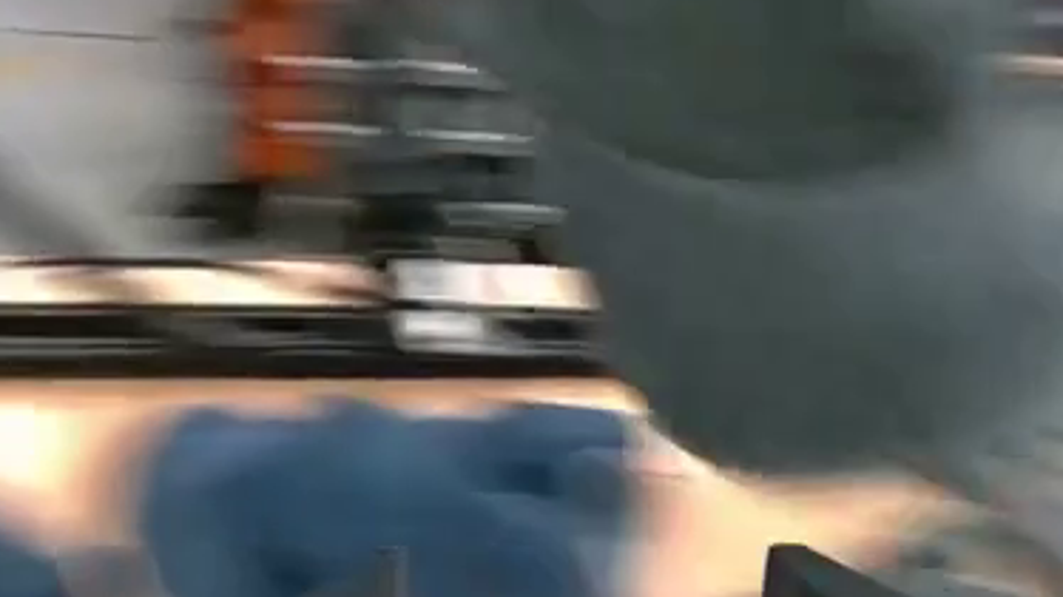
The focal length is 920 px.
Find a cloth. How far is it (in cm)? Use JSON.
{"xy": [282, 496], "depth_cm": 45.6}
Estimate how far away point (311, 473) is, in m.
0.46
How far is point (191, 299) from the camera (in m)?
0.69
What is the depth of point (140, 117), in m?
3.17
